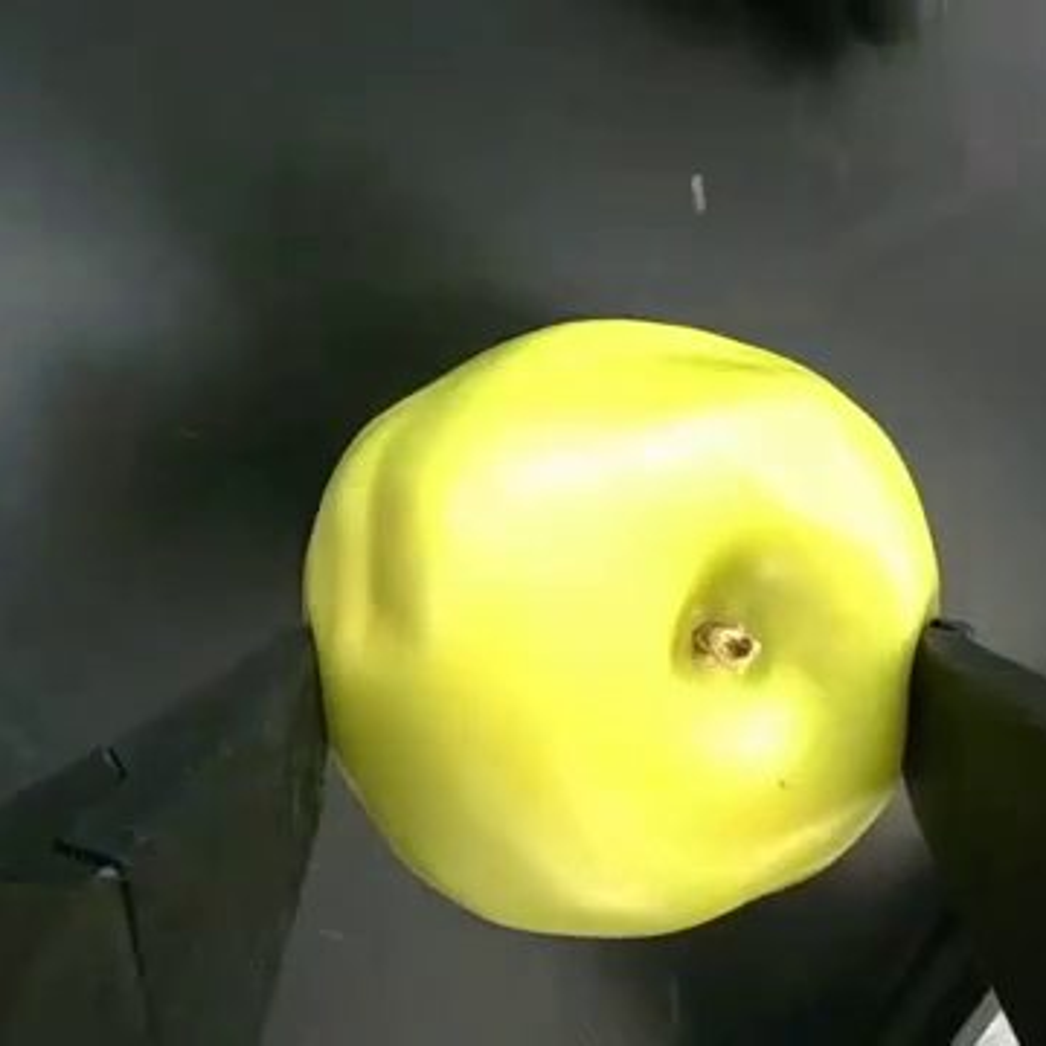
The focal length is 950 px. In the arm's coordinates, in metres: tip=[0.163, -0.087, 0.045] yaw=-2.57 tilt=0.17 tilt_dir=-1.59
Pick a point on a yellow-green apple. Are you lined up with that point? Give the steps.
Yellow-green apple: at (620, 629)
Where the gripper would land: (639, 680)
Gap right in the image ≈ -0.005 m
Gap up in the image ≈ 0.011 m
Image right, in the arm's axes = (cos(yaw), sin(yaw)) = (cos(-2.57), sin(-2.57)) = (-0.841, -0.541)
Image up, in the arm's axes = (-sin(yaw), cos(yaw)) = (0.541, -0.841)
Move = gap right · image right + gap up · image up = -0.005 · (-0.841, -0.541) + 0.011 · (0.541, -0.841) = (0.010, -0.007) m
Target = tip + move = (0.163, -0.087) + (0.010, -0.007) = (0.173, -0.094) m
Distance to move = √(0.010² + (-0.007)²) = 0.012 m
Lined up (within 0.02 m)? 0.012 < 0.02, so yes
